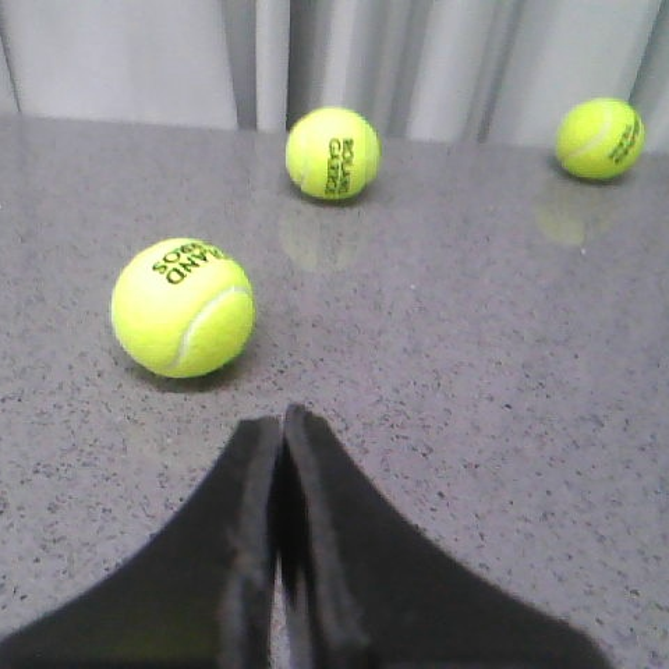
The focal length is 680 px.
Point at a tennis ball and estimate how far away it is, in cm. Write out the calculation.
Location: (181, 307)
Endpoints: (110, 308), (255, 308)
Apparent size = 255 − 110 = 145 px
True size ≈ 6.9 cm
Distance = focal length × true size / apparent size = 680 × 6.9 / 145 = 32.4 cm
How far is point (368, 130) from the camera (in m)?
0.495
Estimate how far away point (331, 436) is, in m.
0.109
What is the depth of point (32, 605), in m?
0.244
